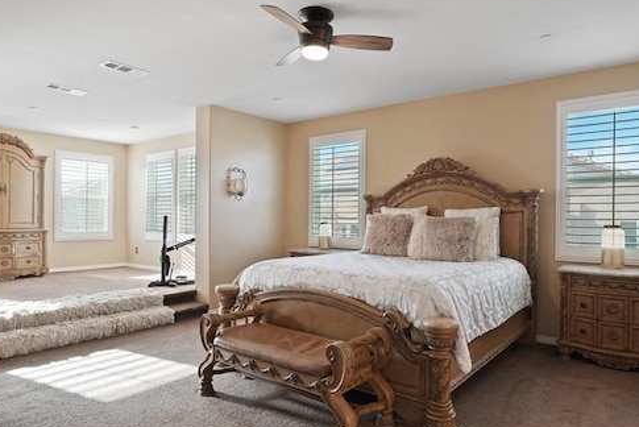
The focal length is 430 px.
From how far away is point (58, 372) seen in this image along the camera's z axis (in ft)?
11.8

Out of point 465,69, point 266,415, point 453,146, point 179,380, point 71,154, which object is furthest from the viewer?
point 71,154

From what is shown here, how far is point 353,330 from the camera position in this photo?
2847 millimetres

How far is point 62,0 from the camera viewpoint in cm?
302

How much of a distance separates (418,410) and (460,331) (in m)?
0.54

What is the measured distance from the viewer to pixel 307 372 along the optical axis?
8.04 feet

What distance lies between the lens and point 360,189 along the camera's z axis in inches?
229

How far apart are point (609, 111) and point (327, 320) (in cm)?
338

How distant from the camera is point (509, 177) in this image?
4.57 meters

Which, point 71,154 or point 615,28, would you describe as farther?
point 71,154

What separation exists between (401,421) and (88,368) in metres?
2.65

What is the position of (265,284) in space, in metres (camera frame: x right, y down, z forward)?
(-0.43, 0.56, 3.44)

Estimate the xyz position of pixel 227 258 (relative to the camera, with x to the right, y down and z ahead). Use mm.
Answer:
(-1231, 614, 5817)

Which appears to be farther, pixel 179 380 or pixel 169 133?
pixel 169 133

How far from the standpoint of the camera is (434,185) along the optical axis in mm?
4938

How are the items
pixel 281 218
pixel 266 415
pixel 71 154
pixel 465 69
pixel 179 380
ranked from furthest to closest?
pixel 71 154, pixel 281 218, pixel 465 69, pixel 179 380, pixel 266 415

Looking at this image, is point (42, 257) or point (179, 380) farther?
point (42, 257)

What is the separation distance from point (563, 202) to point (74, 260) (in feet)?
26.6

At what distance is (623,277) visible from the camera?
3389 millimetres

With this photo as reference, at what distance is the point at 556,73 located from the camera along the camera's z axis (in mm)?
4203

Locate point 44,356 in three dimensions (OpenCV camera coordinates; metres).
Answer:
(-2.50, 1.31, 4.01)

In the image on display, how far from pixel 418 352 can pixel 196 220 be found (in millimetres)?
3997

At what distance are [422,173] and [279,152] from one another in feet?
8.16
